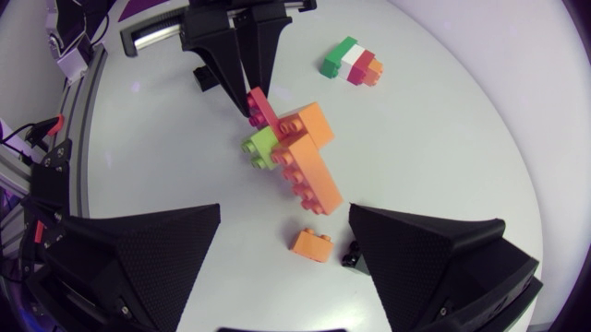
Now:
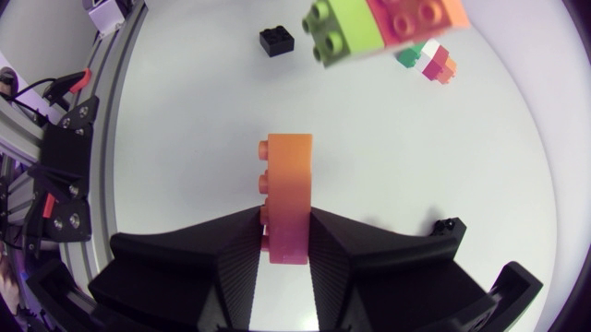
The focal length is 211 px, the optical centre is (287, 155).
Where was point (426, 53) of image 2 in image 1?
[346, 61]
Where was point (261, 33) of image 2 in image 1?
[194, 72]
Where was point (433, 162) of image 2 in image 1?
[357, 161]
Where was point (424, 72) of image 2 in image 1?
[348, 79]
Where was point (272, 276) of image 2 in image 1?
[214, 274]
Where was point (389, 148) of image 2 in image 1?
hidden
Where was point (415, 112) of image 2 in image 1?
[336, 119]
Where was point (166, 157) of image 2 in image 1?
[127, 184]
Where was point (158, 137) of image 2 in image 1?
[120, 169]
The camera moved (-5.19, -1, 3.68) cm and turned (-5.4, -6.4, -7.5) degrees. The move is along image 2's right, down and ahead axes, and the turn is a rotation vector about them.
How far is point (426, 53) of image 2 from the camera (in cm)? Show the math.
Match in image 1: (346, 61)
Lens distortion: too large to triangulate
Depth by eye ≈ 21.0 cm
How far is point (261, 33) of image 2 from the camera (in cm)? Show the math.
Match in image 1: (194, 72)
Lens distortion: too large to triangulate
Depth by eye ≈ 21.7 cm
